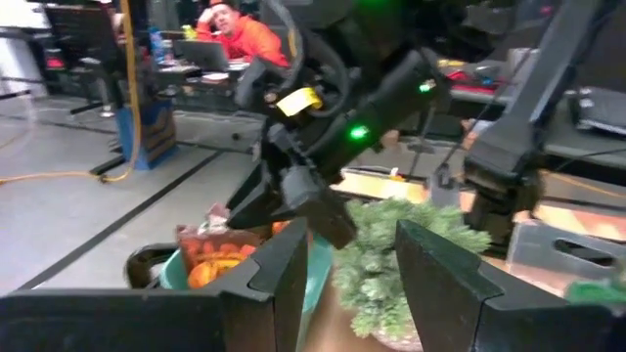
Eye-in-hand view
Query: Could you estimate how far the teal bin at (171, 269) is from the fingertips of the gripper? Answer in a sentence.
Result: The distance from the fingertips to the teal bin at (171, 269) is 24.0 cm.
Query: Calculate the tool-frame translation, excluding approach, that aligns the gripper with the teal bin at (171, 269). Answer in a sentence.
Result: The alignment correction needed for the teal bin at (171, 269) in the gripper's own frame is 14.4 cm to the left and 12.2 cm down.
